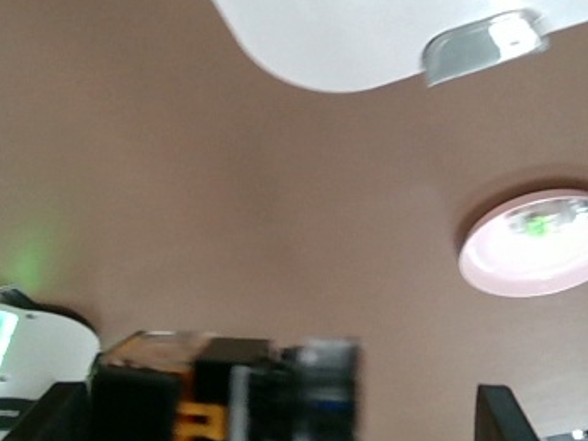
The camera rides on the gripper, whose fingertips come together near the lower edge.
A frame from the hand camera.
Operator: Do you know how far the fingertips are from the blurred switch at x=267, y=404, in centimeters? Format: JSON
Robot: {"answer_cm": 0.7}
